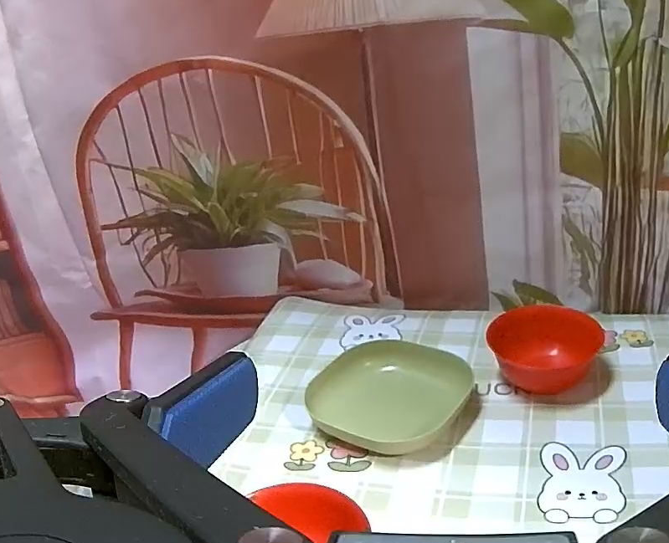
If you measured straight from the spot at (x=121, y=89) to the spot at (x=631, y=212) with a ruler, what would you get? In inches, please. 25.2 inches
is the spot at (x=37, y=240) nearer to camera compared to the green plate located at (x=391, y=395)
Reply YES or NO. NO
Which is farther away in this picture, the red bowl located at (x=306, y=511) or the spot at (x=121, y=89)? The spot at (x=121, y=89)
Let me know how far beyond the spot at (x=552, y=151) the spot at (x=196, y=299) sits along the viewing direction. In inches, please. 9.0 inches
For this image, determine the depth of the spot at (x=631, y=212). In inches, please. 26.8 inches
What distance is the spot at (x=588, y=269) from the camera at? In inches, please. 29.2 inches
Depth reading at the spot at (x=101, y=129)? In inches, please. 29.9 inches
